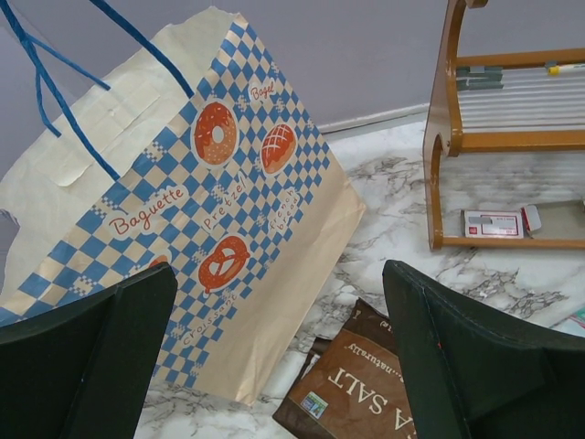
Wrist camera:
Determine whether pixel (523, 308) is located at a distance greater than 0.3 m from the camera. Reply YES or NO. YES
